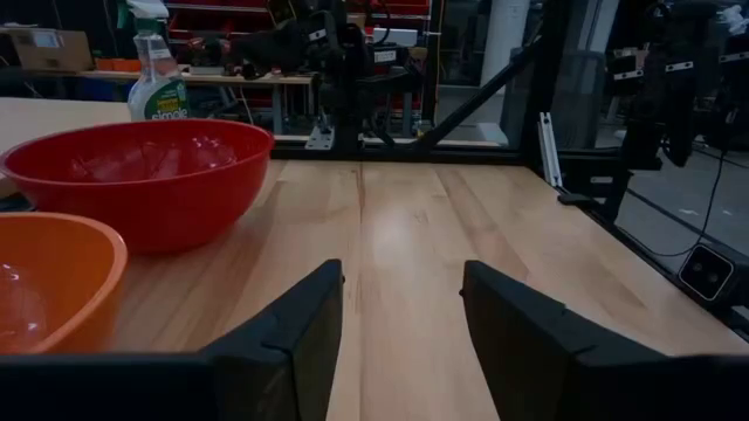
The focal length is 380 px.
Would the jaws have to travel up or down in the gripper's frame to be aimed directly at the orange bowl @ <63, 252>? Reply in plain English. For pointing at the orange bowl @ <63, 252>, the required vertical shift in gripper coordinates is down.
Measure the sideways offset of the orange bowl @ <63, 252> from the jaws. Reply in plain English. Roughly 21.9 cm to the left for the orange bowl @ <63, 252>.
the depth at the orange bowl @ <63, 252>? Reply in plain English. Depth: 24.9 cm.
